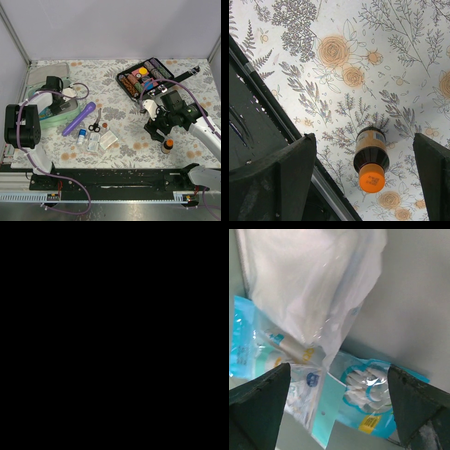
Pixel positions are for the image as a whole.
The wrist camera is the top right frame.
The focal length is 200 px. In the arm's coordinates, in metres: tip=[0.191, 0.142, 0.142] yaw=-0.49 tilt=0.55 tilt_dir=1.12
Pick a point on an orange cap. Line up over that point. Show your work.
Orange cap: at (371, 179)
Going straight down, the gripper lands at: (368, 94)
Offset right in the picture: about 0.005 m
Offset up in the picture: about -0.070 m
Picture right, in the arm's axes = (cos(yaw), sin(yaw)) = (cos(-0.49), sin(-0.49)) = (0.882, -0.471)
Picture up, in the arm's axes = (-sin(yaw), cos(yaw)) = (0.471, 0.882)
Move = offset right * picture right + offset up * picture up = 0.005 * (0.882, -0.471) + (-0.070) * (0.471, 0.882) = (-0.029, -0.064) m
New position = tip + move = (0.191, 0.142) + (-0.029, -0.064) = (0.162, 0.078) m
Length of the move = sqrt((-0.029)^2 + (-0.064)^2) = 0.070 m
Already lined up (within 0.02 m)? 0.070 >= 0.02, so no
